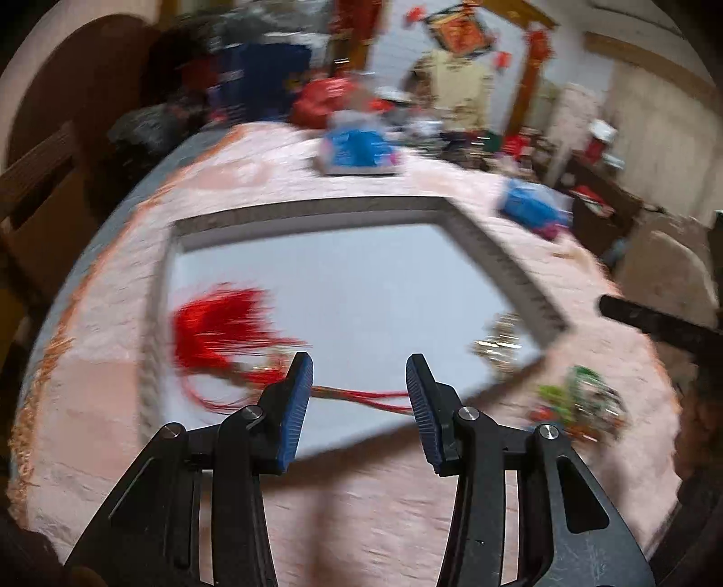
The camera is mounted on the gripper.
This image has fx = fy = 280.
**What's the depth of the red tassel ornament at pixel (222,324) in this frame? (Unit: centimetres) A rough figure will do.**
19 cm, roughly.

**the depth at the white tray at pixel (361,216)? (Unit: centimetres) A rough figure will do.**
I'd say 31 cm.

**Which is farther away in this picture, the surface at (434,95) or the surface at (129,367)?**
My answer is the surface at (434,95).

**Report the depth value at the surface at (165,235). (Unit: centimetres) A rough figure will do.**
The camera is 26 cm from the surface at (165,235).

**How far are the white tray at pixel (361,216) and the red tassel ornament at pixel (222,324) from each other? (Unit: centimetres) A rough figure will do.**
approx 19 cm

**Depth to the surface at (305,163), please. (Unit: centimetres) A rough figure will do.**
Its depth is about 44 cm.

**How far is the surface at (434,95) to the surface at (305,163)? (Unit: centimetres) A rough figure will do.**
Roughly 261 cm in a straight line.

